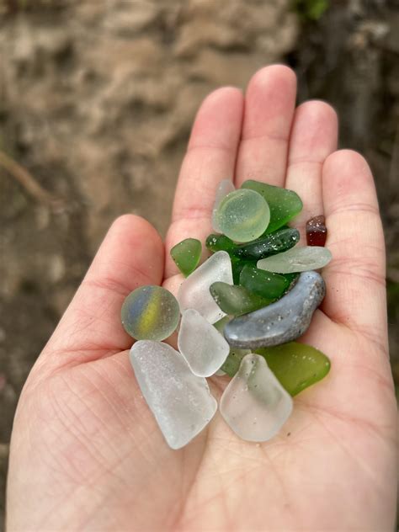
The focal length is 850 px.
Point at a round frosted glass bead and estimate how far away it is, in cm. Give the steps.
Position in the image: (150, 313)
Endpoints: (121, 317), (178, 309)
Span in pixels = √((178 − 121)² + (317 − 309)²) = 58 px
Actual span ≈ 1.6 cm
Depth = focal length × actual span / span in pixels = 850 × 1.6 / 58 = 23.4 cm
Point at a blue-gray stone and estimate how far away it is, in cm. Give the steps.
Position in the image: (279, 316)
Endpoints: (231, 345), (325, 287)
Span in pixels = √((325 − 231)² + (345 − 287)²) = 110 px
Actual span ≈ 3.0 cm
Depth = focal length × actual span / span in pixels = 850 × 3.0 / 110 = 23.2 cm
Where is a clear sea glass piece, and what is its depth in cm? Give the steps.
Position in the image: (172, 391)
Endpoints: (142, 340), (196, 434)
Span in pixels = √((196 − 142)² + (434 − 340)²) = 108 px
Actual span ≈ 2.9 cm
Depth = focal length × actual span / span in pixels = 850 × 2.9 / 108 = 22.8 cm
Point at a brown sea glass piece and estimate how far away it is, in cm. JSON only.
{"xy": [316, 231], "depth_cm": 25.6}
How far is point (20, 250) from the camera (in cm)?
34.0
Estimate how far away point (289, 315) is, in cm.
23.0
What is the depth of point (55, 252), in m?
0.342
